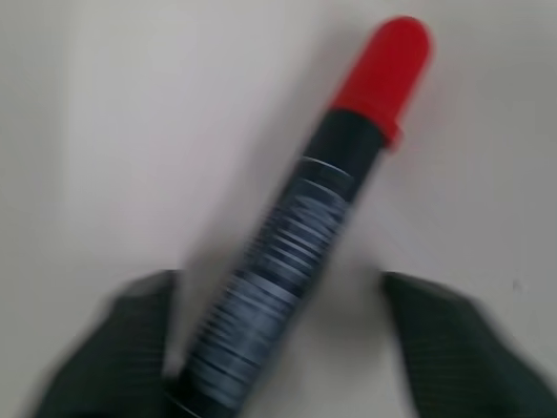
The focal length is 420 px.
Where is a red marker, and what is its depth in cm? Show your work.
Location: (268, 288)
Opposite edges: (253, 240), (317, 277)
Size in the image = √((317 − 253)² + (277 − 240)²) = 74 px
Actual size ≈ 1.6 cm
Depth = focal length × actual size / size in the image = 420 × 1.6 / 74 = 9.1 cm
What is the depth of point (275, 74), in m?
0.11
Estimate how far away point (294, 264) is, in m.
0.09
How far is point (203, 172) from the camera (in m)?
0.11
